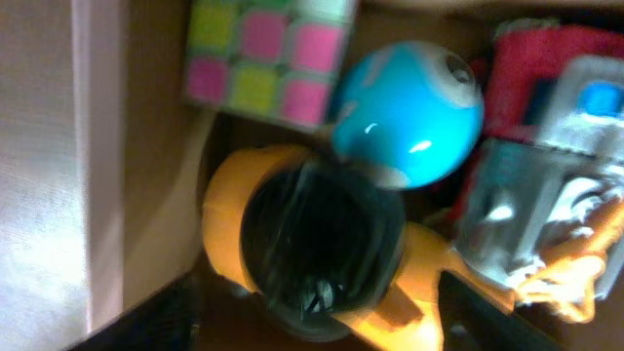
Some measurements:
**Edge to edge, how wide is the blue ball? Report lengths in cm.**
5.4 cm

